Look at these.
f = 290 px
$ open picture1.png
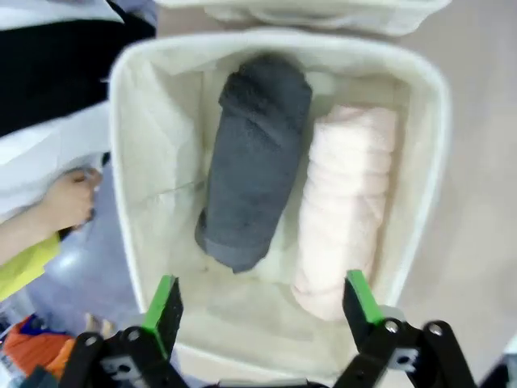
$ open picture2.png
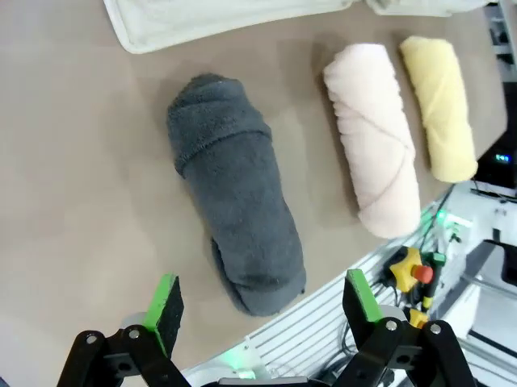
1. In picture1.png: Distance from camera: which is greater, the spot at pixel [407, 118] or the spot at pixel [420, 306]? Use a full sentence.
Looking at the spot at pixel [407, 118] and the spot at pixel [420, 306], the one further back is the spot at pixel [420, 306].
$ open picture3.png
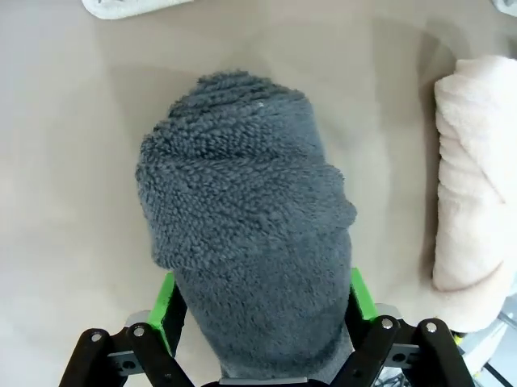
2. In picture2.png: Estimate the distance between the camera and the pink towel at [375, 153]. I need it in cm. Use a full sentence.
The pink towel at [375, 153] lies at roughly 28.7 centimetres from the camera.
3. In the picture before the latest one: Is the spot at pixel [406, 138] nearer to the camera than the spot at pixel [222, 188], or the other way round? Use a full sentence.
When the spot at pixel [222, 188] and the spot at pixel [406, 138] are compared by distance to the camera, the closer is the spot at pixel [222, 188].
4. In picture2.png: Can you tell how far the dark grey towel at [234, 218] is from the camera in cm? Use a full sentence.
The camera sees the dark grey towel at [234, 218] at a depth of 21.4 centimetres.
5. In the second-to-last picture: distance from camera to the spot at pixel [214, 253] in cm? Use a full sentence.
The spot at pixel [214, 253] is at a depth of 28.0 centimetres.
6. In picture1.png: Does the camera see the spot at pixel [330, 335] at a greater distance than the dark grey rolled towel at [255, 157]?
Yes.
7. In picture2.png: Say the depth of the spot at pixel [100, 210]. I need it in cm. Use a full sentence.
The camera's distance to the spot at pixel [100, 210] comes out to 22.9 centimetres.
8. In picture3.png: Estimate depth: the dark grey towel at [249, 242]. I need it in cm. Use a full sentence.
The distance from the camera to the dark grey towel at [249, 242] is 8.2 centimetres.
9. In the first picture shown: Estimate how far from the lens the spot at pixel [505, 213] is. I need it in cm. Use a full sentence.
The spot at pixel [505, 213] lies at roughly 25.8 centimetres from the camera.
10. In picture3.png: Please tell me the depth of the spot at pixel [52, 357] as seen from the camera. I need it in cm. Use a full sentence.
From where the picture was taken, the spot at pixel [52, 357] is about 14.6 centimetres away.
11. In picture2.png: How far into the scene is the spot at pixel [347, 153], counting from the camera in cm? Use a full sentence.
From the lens, the spot at pixel [347, 153] is about 31.6 centimetres away.
